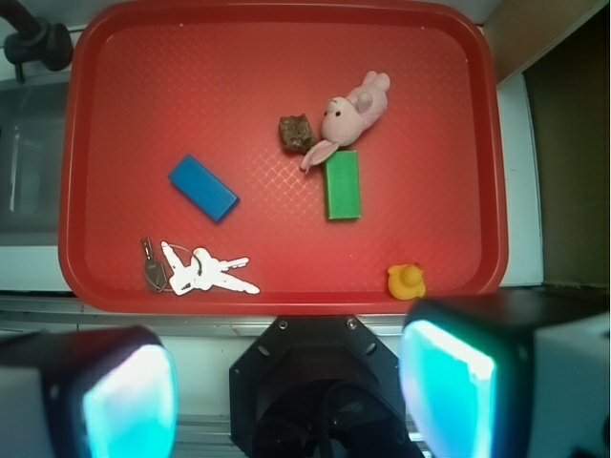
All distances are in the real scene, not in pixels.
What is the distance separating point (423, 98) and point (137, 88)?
0.277m

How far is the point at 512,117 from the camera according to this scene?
30.3 cm

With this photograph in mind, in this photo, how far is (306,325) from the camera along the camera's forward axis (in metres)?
0.263

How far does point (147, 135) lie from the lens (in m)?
0.291

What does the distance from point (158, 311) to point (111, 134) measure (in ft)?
0.567

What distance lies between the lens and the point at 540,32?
0.234 meters

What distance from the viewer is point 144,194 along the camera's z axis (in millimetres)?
288

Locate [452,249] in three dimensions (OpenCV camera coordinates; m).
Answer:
(0.152, 0.015, 0.292)

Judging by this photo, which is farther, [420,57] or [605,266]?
[420,57]

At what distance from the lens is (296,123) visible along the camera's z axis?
10.68 inches

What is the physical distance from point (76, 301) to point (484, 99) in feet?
1.419

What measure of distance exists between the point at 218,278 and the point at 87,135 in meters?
0.185

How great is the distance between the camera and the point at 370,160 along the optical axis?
29.5 centimetres

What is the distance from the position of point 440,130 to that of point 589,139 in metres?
0.126

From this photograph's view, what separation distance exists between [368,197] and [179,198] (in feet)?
0.573

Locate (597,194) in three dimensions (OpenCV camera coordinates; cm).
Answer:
(26.1, -3.3, 24.1)

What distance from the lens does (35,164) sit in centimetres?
29.0

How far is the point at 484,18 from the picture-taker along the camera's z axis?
302 mm

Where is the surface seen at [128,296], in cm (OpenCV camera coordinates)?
(-14.4, 5.6, 27.6)
